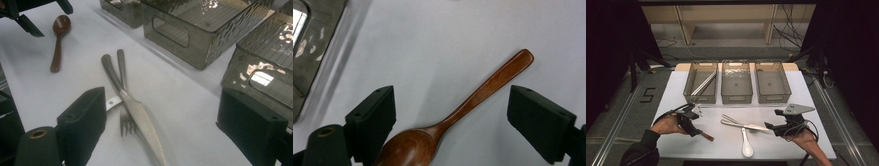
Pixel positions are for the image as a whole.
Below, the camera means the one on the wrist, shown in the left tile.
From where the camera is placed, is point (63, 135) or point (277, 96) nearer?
point (63, 135)

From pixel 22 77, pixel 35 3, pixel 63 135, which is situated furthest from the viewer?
pixel 35 3

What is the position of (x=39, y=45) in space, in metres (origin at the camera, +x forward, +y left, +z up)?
(0.352, 0.235, 0.082)

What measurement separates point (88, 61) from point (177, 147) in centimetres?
22.0

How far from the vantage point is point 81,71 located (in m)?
0.294

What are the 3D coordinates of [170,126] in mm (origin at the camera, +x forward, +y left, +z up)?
(218, -33, -59)

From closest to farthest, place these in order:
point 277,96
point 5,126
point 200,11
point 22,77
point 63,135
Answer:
point 63,135 → point 277,96 → point 5,126 → point 22,77 → point 200,11

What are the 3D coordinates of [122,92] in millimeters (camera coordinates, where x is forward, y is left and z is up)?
(248, 38, -14)

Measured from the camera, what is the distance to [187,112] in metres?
0.230

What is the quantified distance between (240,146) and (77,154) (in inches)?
3.08

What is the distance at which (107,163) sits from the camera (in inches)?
7.58

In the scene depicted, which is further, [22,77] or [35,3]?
[35,3]

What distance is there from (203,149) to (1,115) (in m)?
0.441

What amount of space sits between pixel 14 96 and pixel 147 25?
10.39 inches

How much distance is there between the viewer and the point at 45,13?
44.3cm

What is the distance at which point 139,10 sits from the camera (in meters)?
0.347

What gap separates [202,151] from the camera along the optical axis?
0.195m

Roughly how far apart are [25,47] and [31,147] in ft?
1.252

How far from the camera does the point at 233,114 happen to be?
0.083m

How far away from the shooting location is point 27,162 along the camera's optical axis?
50 millimetres

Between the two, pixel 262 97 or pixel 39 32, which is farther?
pixel 39 32

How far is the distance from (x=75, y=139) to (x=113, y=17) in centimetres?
39.1

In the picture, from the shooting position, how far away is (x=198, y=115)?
0.738 ft
